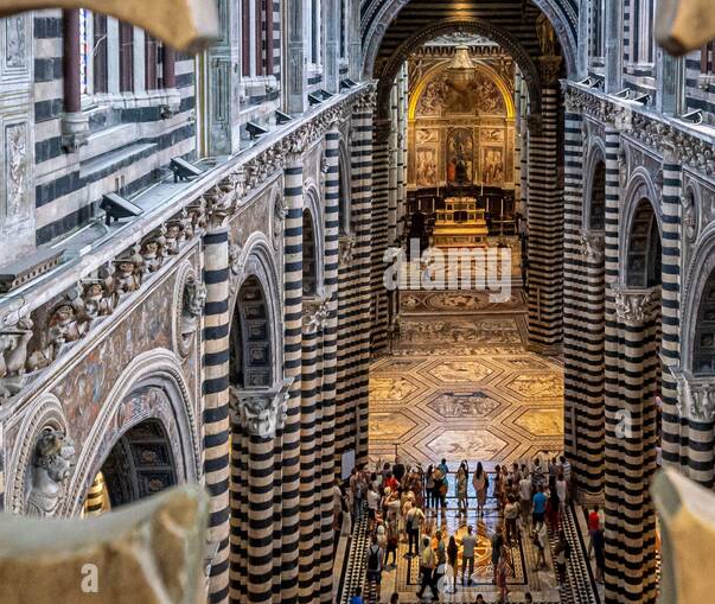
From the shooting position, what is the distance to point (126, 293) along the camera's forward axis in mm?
8852

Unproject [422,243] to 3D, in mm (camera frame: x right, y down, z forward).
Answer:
(2279, -2017, 47559)

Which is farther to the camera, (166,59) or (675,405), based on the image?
(675,405)

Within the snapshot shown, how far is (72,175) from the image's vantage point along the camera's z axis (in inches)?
313

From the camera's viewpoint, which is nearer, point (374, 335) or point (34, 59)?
point (34, 59)

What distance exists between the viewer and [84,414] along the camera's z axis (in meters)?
8.04

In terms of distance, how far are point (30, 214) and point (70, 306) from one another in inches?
24.1

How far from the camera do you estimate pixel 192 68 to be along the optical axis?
1206 centimetres

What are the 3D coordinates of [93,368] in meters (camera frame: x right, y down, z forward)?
(-1.57, 0.40, 8.25)

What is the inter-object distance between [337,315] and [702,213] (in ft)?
28.2

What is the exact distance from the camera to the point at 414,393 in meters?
31.4

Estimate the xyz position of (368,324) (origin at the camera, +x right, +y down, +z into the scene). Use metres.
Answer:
(0.24, 0.49, 29.65)

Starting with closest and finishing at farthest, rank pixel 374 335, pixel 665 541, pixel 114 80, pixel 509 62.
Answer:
pixel 665 541 → pixel 114 80 → pixel 374 335 → pixel 509 62

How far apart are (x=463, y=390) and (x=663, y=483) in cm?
3014

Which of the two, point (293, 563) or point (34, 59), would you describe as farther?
point (293, 563)

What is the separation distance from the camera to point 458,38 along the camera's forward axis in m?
44.2

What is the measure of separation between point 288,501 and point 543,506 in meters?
7.32

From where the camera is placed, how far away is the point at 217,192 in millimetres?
11494

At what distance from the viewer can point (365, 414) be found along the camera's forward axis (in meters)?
27.7

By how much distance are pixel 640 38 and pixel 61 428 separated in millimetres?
16452

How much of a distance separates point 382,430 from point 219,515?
53.7ft

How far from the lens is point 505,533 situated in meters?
22.2

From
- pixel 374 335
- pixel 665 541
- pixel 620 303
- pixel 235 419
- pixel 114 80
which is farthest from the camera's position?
pixel 374 335
